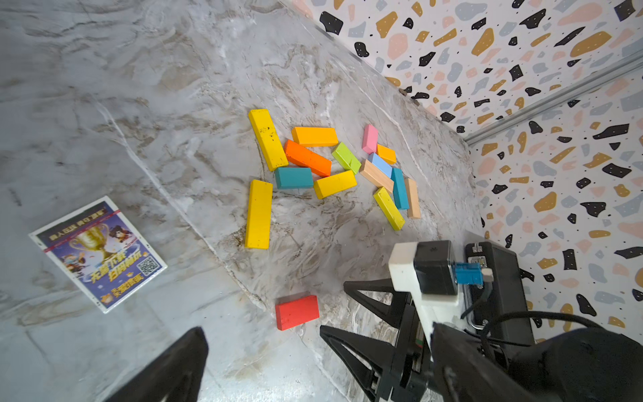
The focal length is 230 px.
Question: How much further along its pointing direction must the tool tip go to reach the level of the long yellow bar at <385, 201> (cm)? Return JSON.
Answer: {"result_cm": 36.4}

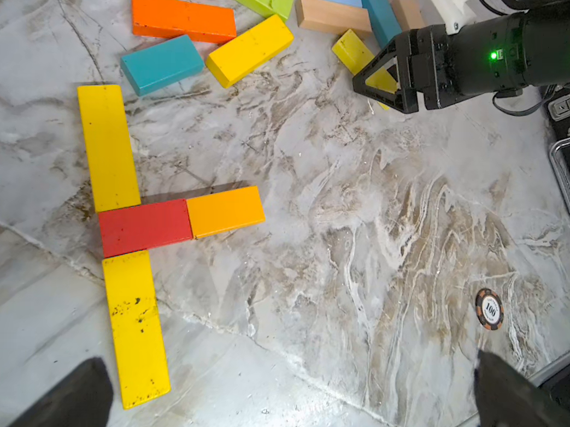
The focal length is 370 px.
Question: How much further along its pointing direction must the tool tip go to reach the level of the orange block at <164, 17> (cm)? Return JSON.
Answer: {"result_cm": 27.3}

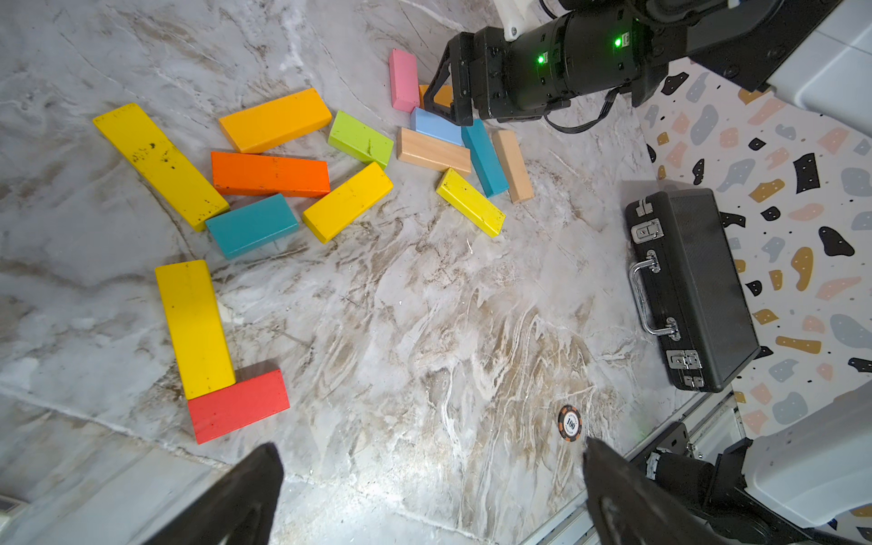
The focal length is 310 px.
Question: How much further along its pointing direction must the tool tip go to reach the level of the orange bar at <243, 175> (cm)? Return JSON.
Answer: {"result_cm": 20.3}

